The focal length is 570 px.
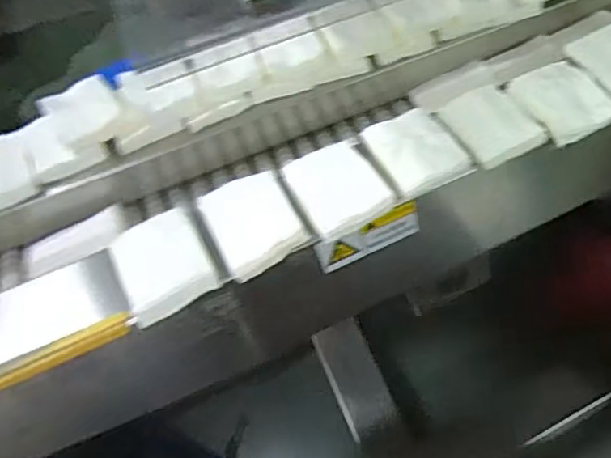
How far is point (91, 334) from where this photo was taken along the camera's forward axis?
53.1 cm

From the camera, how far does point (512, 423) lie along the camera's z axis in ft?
4.086

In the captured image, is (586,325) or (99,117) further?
(586,325)

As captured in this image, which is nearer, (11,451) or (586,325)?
(11,451)

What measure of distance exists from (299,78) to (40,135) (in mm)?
285

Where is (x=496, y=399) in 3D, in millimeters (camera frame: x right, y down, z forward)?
(441, 393, 1261)

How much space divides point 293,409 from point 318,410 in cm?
5.8

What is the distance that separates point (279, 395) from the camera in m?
1.347

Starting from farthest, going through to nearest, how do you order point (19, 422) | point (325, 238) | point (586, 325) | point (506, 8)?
point (586, 325) > point (19, 422) > point (506, 8) > point (325, 238)

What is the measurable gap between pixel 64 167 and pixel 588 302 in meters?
1.085

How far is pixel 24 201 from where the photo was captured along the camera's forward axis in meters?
0.684

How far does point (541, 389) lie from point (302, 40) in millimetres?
998

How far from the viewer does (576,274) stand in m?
1.225

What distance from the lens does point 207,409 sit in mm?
1338

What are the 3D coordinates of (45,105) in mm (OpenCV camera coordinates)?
(-276, -137, 688)

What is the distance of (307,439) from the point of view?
4.382 ft

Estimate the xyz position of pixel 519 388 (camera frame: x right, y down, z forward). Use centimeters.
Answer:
(49.6, 37.2, 125.9)

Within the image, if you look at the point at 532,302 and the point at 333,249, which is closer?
the point at 333,249

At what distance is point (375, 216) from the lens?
532 millimetres

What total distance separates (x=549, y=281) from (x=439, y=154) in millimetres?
873

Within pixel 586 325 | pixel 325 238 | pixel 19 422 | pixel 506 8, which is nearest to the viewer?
pixel 325 238

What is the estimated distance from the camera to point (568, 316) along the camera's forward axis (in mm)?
1241

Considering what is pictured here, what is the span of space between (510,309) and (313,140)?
79.6cm
